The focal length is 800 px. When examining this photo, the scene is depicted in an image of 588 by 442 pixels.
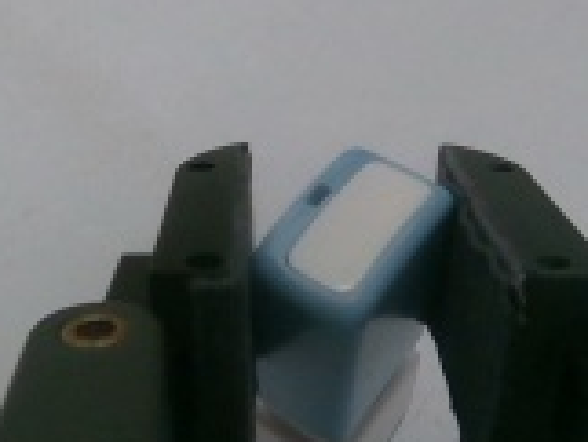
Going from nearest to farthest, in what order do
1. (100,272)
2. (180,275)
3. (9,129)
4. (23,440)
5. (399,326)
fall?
(23,440) < (180,275) < (399,326) < (100,272) < (9,129)

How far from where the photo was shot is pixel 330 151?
7.52 inches

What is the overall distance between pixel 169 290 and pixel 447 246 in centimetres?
4.1

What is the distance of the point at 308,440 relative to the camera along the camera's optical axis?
0.368ft

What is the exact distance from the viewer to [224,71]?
0.688 feet

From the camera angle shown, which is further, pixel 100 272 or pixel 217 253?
pixel 100 272

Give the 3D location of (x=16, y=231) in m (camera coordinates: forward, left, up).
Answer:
(0.177, 0.062, -0.003)

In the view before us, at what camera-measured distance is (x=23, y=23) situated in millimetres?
223

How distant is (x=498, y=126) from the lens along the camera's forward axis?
0.195 meters

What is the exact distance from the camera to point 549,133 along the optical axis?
0.633 ft

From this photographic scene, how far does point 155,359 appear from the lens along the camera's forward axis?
0.240 ft

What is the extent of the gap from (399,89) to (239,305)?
5.21 inches

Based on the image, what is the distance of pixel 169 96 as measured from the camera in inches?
8.04

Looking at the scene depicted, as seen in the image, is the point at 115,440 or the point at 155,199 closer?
the point at 115,440

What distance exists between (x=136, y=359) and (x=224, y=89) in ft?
0.459

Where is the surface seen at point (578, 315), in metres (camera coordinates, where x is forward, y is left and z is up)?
(0.083, -0.030, -0.010)

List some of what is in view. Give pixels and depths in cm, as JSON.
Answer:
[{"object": "small blue stamp", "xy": [345, 319], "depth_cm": 9.4}]

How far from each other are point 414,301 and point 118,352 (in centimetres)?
4.7
